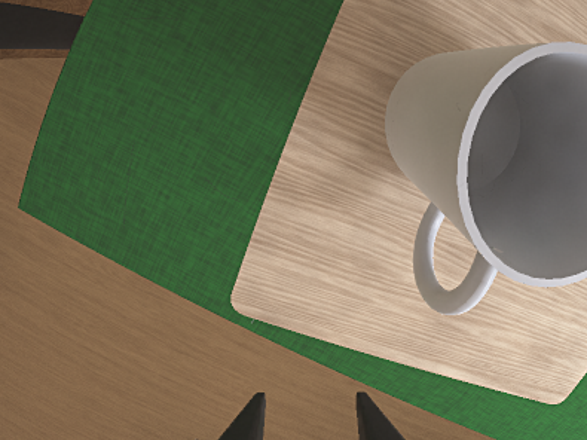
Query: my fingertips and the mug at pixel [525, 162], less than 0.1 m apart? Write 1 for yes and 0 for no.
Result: 0
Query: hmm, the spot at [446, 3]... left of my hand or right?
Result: Right
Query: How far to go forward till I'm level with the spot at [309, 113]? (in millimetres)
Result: Approximately 129 mm
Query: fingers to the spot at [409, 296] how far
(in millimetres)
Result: Approximately 149 mm
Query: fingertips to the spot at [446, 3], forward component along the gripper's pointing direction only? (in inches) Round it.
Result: Approximately 5 in
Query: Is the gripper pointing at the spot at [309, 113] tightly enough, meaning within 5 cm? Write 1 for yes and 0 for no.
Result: 0
